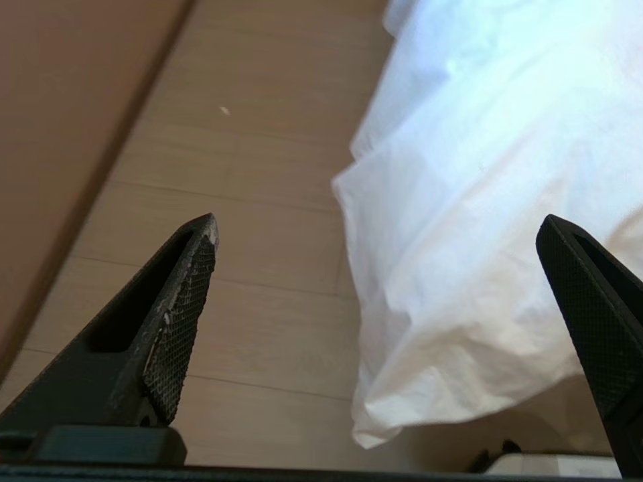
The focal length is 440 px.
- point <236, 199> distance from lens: 999 millimeters.
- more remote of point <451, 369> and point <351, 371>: Point <351, 371>.
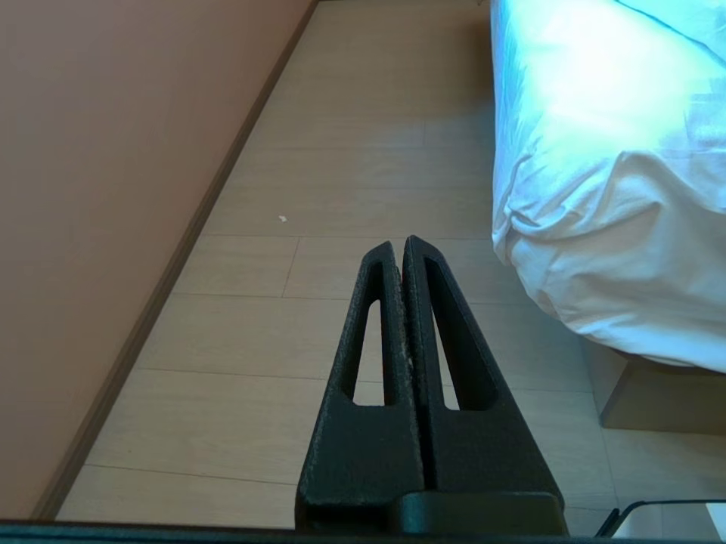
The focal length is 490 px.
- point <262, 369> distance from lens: 943 millimeters.
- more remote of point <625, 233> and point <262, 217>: Point <262, 217>.
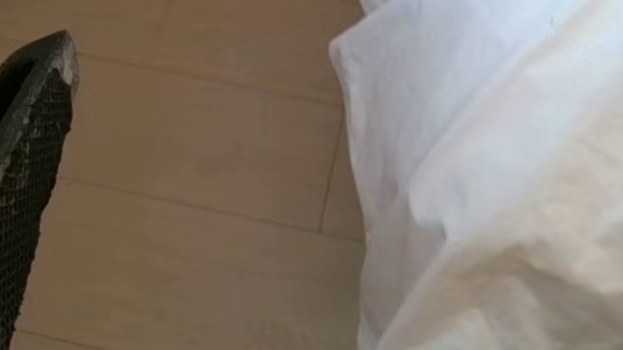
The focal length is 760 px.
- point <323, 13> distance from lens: 1151 millimeters.
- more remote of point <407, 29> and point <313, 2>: Point <313, 2>.
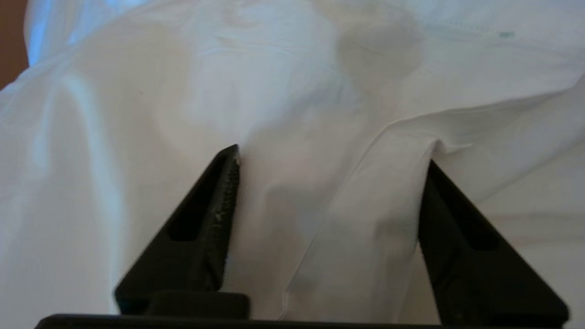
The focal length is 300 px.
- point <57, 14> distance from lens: 658 millimeters.
